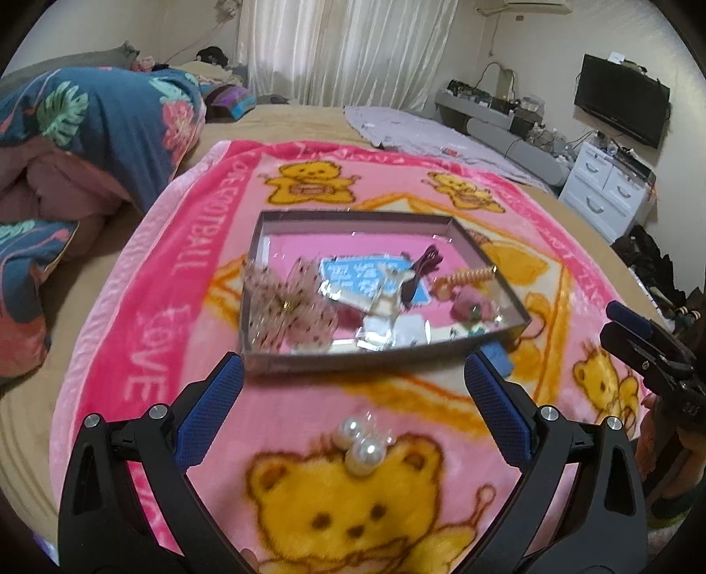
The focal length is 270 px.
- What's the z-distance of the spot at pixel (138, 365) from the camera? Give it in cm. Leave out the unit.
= 19.6
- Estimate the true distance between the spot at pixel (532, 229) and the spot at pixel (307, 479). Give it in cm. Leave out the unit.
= 65.8
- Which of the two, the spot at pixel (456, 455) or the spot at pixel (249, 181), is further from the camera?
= spot at pixel (249, 181)
